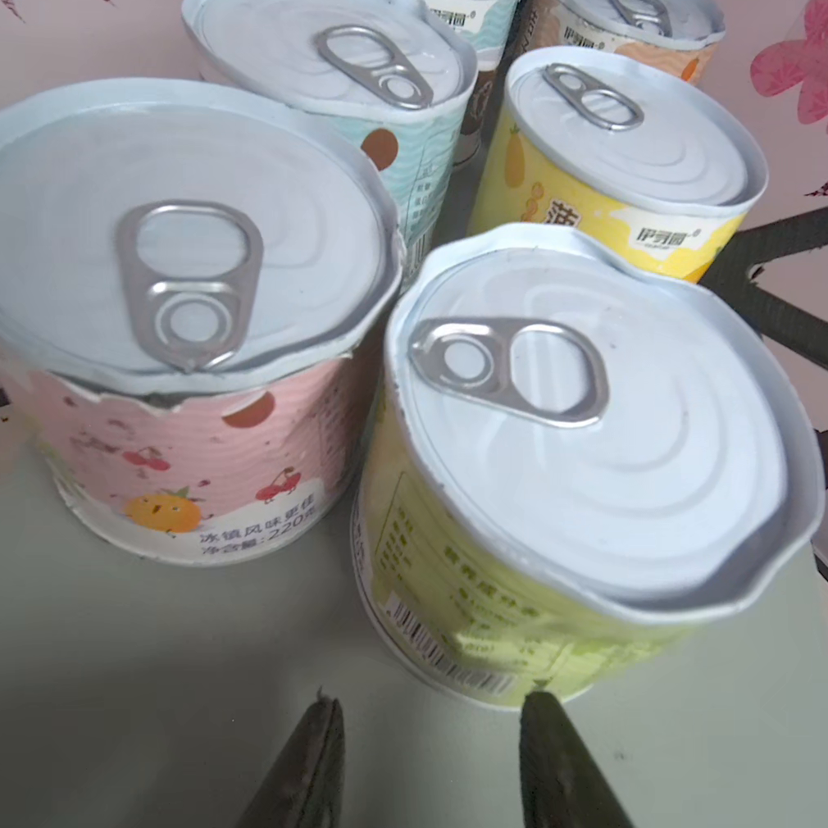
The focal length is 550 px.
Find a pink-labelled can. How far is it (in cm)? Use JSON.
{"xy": [170, 298], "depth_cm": 8.5}
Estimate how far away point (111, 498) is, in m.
0.10
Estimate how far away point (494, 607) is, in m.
0.08
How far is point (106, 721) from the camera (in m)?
0.10
